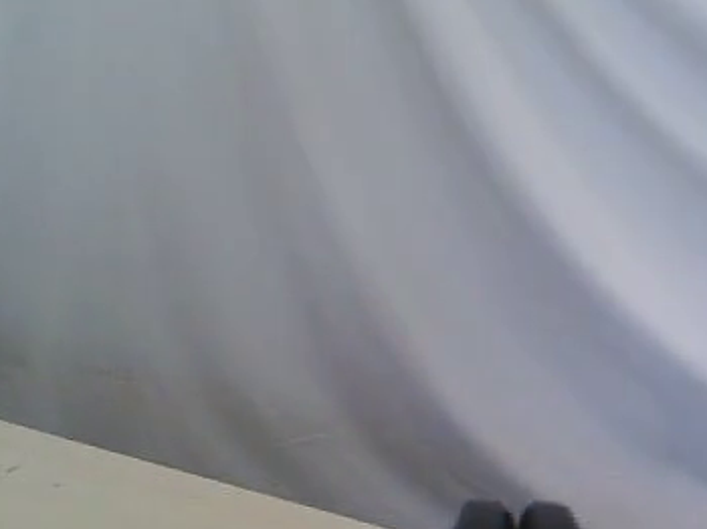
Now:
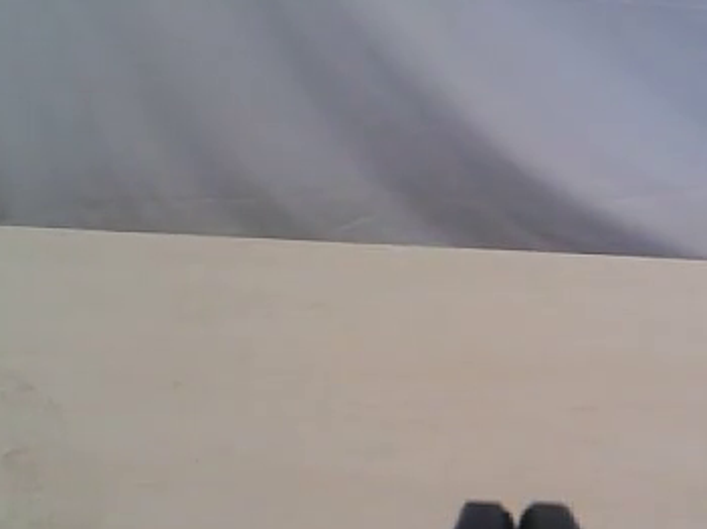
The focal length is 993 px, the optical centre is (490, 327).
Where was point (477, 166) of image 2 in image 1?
[425, 421]
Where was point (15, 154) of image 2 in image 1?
[53, 327]
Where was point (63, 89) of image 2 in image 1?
[110, 289]
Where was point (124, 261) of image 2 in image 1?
[151, 492]
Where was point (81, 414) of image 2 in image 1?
out of view
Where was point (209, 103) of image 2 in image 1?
[224, 326]
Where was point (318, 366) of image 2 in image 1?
out of view
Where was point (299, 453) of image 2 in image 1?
out of view
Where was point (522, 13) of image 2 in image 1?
[487, 318]
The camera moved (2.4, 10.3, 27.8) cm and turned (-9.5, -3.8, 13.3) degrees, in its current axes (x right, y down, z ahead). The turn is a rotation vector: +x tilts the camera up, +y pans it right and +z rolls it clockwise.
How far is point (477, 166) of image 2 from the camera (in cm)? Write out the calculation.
Same point in image 1: (425, 421)
Lens distortion: small
Without the rotation = (425, 421) rotated by (9.5, 3.8, -13.3) degrees = (495, 262)
Shift in y = 262 - 166 = 96 px
Pixels from centre = 262 - 327 = -65 px
Depth = (focal length · move down - pixels from centre · move ahead) / shift = (993 · 10.3 - (-65) · 27.8) / 96 = (10227.9 - (-1807)) / 96 = 12034.9 / 96 = 125.4 cm
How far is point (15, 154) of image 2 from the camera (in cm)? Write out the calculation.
Same point in image 1: (53, 327)
Lens distortion: small
Without the rotation = (53, 327) rotated by (9.5, 3.8, -13.3) degrees = (120, 256)
Shift in x = 120 - 15 = 105 px
Pixels from centre = 120 - 490 = -370 px
Depth = (focal length · move right - pixels from centre · move ahead) / shift = (993 · 2.4 - (-370) · 27.8) / 105 = (2383.2 - (-10286)) / 105 = 12669.2 / 105 = 120.7 cm
